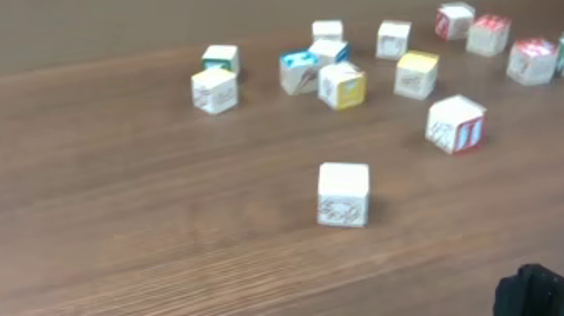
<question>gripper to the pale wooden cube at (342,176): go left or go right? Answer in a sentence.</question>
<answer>To center on the pale wooden cube at (342,176), the arm must translate right.</answer>
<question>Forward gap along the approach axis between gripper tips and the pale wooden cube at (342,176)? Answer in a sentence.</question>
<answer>The axial distance from the jaws to the pale wooden cube at (342,176) is 233 millimetres.</answer>
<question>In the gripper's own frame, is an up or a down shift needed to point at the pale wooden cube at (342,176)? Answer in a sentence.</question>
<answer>For pointing at the pale wooden cube at (342,176), the required vertical shift in the gripper's frame is down.</answer>
